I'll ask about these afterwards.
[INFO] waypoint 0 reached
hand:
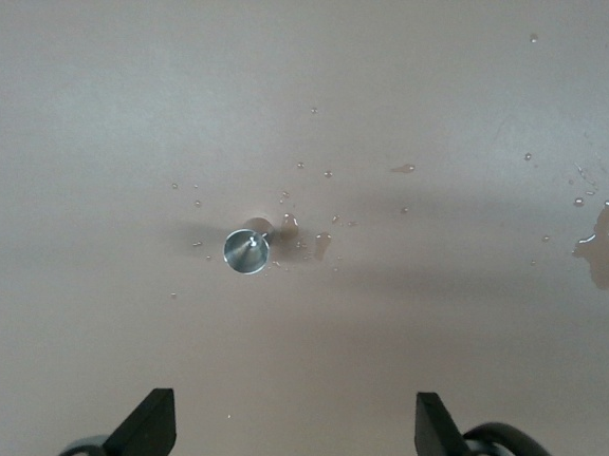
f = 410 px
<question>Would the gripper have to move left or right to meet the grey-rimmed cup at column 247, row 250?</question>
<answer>left</answer>
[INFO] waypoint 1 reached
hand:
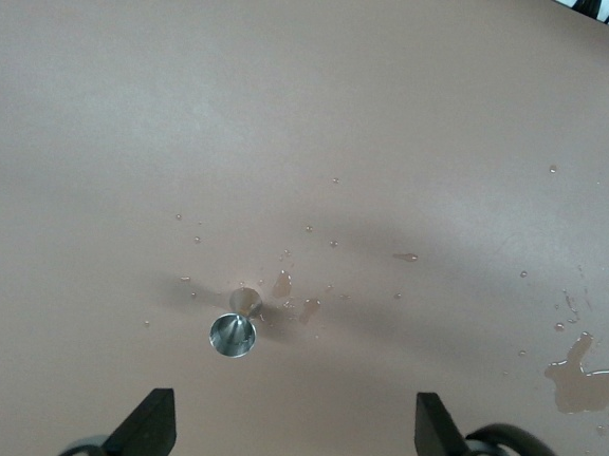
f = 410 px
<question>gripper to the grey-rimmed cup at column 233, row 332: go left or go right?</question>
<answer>left</answer>
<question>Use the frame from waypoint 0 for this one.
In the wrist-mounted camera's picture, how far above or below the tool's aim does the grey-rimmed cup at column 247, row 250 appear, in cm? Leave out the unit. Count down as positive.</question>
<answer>-4.6</answer>
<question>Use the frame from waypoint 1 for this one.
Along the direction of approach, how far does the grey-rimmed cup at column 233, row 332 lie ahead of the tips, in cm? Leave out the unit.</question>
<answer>26.2</answer>
